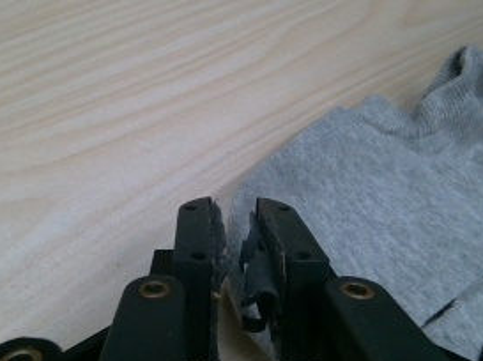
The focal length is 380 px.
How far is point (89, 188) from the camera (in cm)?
13.5
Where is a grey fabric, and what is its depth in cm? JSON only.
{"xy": [418, 190], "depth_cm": 14.0}
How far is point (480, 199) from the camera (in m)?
0.146
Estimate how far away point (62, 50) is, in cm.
16.5
